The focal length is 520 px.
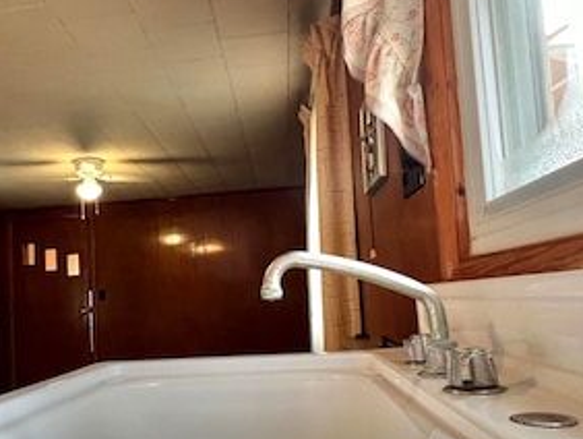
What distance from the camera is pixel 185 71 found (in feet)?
8.17

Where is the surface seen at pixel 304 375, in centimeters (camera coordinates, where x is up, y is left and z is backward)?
(-31, -1, -101)

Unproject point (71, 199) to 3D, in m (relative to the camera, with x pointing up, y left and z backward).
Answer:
(0.19, 2.25, -4.89)

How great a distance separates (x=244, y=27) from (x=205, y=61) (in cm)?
31

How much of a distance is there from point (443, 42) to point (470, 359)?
60cm

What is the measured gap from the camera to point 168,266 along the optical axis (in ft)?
16.6

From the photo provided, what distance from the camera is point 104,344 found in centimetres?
492

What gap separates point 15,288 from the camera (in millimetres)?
5061

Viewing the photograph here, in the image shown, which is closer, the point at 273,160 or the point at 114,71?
the point at 114,71

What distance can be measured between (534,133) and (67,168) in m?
3.62

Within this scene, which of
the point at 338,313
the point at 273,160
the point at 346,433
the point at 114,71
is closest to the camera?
the point at 346,433

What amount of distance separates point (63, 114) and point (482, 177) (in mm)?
2527

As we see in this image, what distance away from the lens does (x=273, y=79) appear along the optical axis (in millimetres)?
2730

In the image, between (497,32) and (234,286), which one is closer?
(497,32)

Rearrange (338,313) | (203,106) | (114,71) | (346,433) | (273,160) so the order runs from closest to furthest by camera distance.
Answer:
(346,433) → (338,313) → (114,71) → (203,106) → (273,160)

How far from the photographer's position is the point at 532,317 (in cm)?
66

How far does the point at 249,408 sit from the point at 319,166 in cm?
130

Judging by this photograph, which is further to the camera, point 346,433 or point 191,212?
point 191,212

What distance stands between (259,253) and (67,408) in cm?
431

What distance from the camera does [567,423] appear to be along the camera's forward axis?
1.59ft

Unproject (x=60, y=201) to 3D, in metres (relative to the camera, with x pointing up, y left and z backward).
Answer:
(0.17, 2.39, -4.96)

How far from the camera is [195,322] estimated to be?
4.97 meters

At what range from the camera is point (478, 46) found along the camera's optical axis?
3.16 ft
